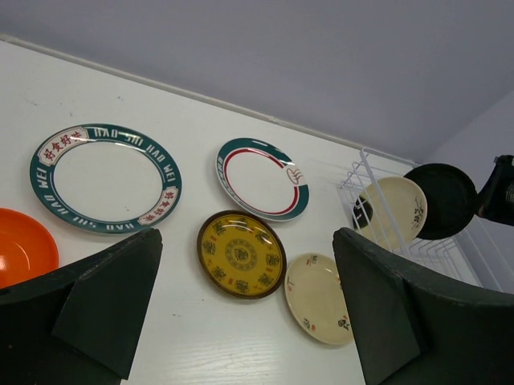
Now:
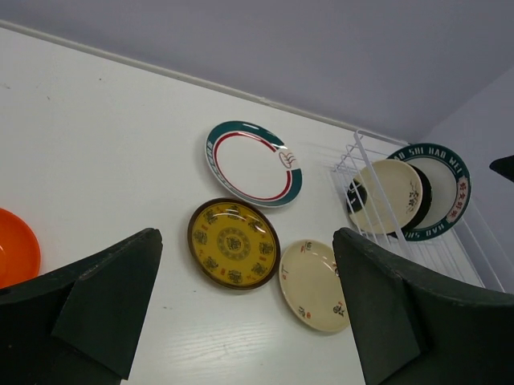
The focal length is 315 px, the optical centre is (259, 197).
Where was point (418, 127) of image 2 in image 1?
[424, 146]
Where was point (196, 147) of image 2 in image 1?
[207, 161]
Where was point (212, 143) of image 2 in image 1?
[222, 158]
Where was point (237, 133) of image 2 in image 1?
[246, 149]
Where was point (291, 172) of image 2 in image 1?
[298, 187]
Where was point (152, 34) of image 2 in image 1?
[169, 56]
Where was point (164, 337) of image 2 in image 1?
[172, 342]
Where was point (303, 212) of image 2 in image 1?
[309, 227]
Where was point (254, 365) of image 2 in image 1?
[259, 374]
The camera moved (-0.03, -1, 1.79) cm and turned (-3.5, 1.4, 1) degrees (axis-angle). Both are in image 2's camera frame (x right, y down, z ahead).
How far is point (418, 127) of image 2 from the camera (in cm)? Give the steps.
Same point in image 1: (424, 146)
Lens distortion: small
Corrected for the turn = (424, 146) rotated by (3.5, -1.4, -1) degrees = (415, 124)
Parallax in x = 415 - 418 = -3 px, too small to triangulate
Estimated depth ≈ 96.2 cm
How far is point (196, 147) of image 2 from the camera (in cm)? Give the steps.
Same point in image 1: (207, 161)
Lens distortion: small
Corrected for the turn = (207, 161) rotated by (3.5, -1.4, -1) degrees = (198, 142)
Parallax in y = 142 - 147 = -5 px, too small to triangulate
Estimated depth ≈ 55.8 cm
